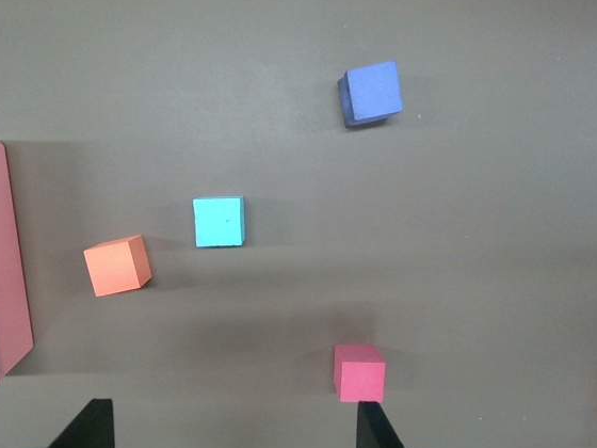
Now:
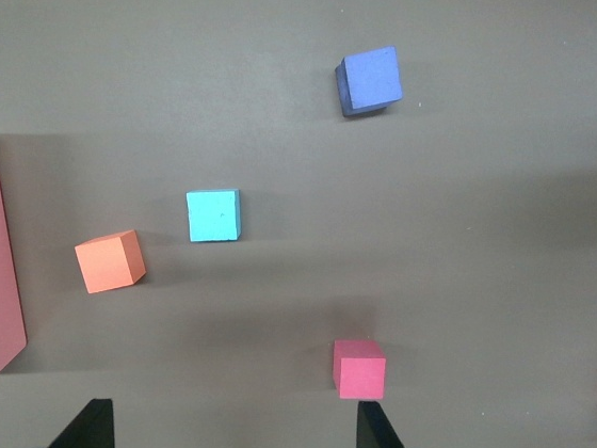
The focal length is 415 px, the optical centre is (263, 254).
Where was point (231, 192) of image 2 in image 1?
[237, 199]
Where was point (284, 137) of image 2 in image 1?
[288, 146]
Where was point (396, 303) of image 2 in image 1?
[395, 309]
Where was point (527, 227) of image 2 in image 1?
[523, 236]
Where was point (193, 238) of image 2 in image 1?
[199, 243]
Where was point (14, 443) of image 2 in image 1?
[19, 444]
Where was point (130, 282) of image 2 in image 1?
[137, 285]
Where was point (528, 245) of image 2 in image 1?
[524, 253]
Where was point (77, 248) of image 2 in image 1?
[85, 252]
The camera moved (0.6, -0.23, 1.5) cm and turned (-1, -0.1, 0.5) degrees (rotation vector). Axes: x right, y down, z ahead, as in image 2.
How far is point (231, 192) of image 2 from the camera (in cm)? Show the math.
In image 1: (237, 199)
Lens distortion: small
Without the rotation = (237, 199) rotated by (1, 0.1, -0.5) degrees = (237, 192)
Shift in x = 237 - 231 = 6 px, too small to triangulate
Estimated depth ≈ 49.4 cm
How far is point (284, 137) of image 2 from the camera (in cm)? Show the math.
In image 1: (288, 146)
Lens distortion: small
Without the rotation = (288, 146) rotated by (1, 0.1, -0.5) degrees = (288, 138)
Shift in x = 288 - 284 = 4 px, too small to triangulate
Estimated depth ≈ 53.9 cm
